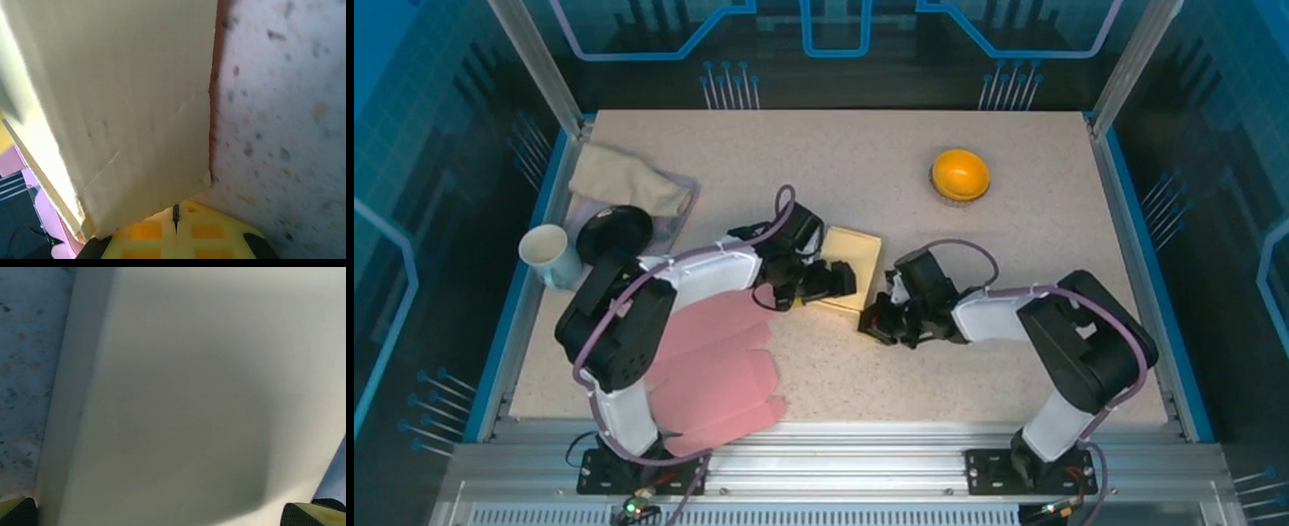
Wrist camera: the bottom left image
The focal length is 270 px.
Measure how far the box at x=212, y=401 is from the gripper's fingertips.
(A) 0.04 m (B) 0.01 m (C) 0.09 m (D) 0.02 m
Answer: A
